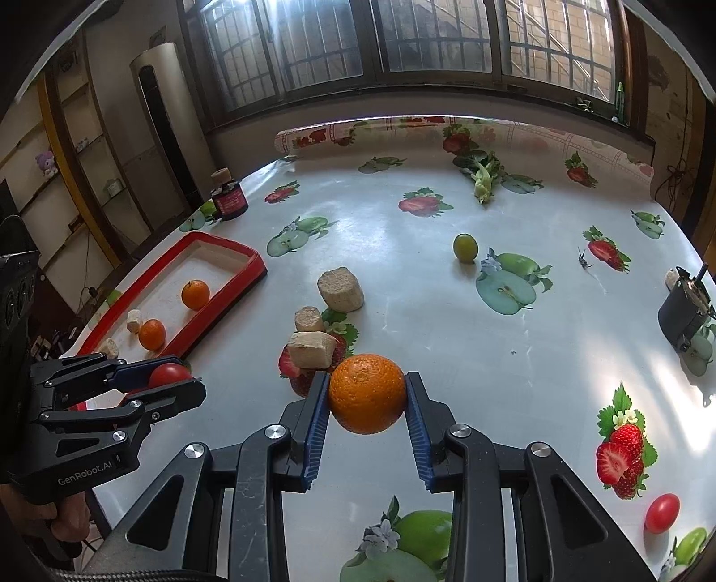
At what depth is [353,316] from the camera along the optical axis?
24.3cm

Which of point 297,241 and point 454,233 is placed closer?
point 454,233

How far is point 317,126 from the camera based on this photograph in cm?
50.0

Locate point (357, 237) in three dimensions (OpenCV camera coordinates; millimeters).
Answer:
(-9, -85, 323)

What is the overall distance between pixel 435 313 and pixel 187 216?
7.164 ft

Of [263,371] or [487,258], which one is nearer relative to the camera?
[263,371]

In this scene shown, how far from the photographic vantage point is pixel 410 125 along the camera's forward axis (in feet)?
1.430

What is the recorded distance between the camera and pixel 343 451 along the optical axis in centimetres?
16.7

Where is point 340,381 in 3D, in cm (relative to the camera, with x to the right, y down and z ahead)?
(-1.0, 2.9, 10.6)

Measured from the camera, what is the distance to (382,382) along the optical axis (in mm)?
103

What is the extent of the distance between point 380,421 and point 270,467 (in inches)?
1.99

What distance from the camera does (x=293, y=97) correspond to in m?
1.294

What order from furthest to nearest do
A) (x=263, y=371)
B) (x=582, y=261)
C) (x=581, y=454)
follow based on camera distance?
(x=582, y=261) > (x=263, y=371) > (x=581, y=454)

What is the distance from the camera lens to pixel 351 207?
1.244 ft

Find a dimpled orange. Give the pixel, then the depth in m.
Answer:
(367, 394), 0.101 m

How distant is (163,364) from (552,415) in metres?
0.271

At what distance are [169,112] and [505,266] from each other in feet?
6.868

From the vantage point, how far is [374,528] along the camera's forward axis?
0.128 meters
